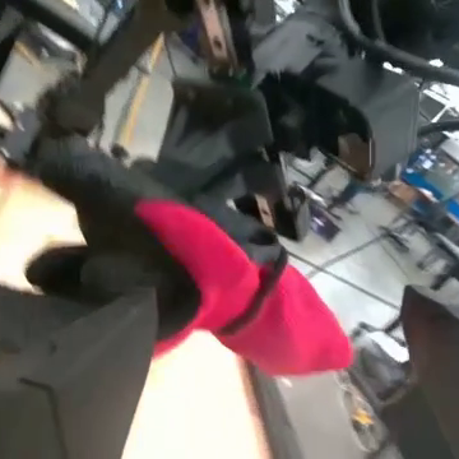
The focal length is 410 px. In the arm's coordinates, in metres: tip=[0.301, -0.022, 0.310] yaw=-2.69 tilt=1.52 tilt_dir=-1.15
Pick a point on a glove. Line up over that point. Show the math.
Glove: at (160, 247)
Going straight down, the gripper lands: below the picture
Error right in the picture ~ -0.030 m
Error up in the picture ~ 0.044 m
Picture right, in the arm's axes = (cos(yaw), sin(yaw)) = (cos(-2.69), sin(-2.69)) = (-0.900, -0.436)
Picture up, in the arm's axes = (-sin(yaw), cos(yaw)) = (0.436, -0.900)
Move = error right * picture right + error up * picture up = -0.030 * (-0.900, -0.436) + 0.044 * (0.436, -0.900) = (0.046, -0.027) m
Target = tip + move = (0.301, -0.022) + (0.046, -0.027) = (0.347, -0.049) m
Distance to move = sqrt(0.046**2 + (-0.027)**2) = 0.053 m
Lined up before moving (within 0.02 m)? 0.053 >= 0.02, so no
